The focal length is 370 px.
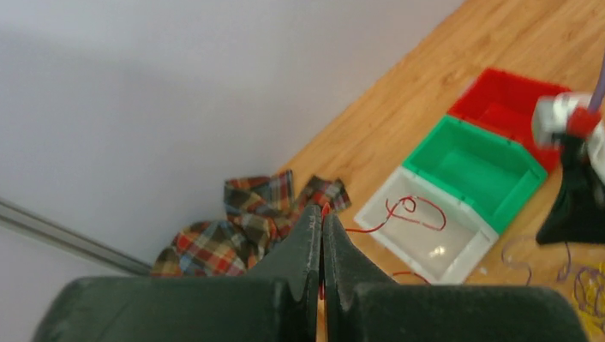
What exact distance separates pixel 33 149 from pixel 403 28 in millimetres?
754

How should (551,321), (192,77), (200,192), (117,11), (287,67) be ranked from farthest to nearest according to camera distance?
(200,192)
(287,67)
(192,77)
(117,11)
(551,321)

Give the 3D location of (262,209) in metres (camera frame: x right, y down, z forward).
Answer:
(-0.081, 0.080, 0.775)

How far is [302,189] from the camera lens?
80.5 cm

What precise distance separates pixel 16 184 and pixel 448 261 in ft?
2.344

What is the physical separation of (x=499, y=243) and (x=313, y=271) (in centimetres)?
55.3

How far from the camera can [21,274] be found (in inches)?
24.21

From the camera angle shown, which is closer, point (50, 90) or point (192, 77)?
point (50, 90)

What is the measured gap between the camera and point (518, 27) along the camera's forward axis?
742mm

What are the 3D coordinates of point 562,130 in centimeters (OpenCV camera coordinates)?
(21.5, -3.3, 29.1)

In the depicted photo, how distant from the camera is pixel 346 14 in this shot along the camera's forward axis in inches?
29.29

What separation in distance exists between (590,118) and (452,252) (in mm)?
335

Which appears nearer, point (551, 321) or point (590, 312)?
point (551, 321)

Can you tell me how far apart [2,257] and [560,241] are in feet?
2.531

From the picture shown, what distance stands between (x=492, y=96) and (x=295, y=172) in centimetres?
43.3

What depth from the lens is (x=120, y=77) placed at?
61.9cm

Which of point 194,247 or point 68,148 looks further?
point 194,247

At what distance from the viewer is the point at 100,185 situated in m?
0.703

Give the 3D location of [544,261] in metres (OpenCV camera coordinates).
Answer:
(0.341, 0.127, 0.498)

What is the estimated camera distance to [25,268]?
0.619m

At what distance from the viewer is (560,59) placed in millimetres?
652

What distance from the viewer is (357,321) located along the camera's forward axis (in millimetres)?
37

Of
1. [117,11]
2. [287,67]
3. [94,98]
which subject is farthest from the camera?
[287,67]
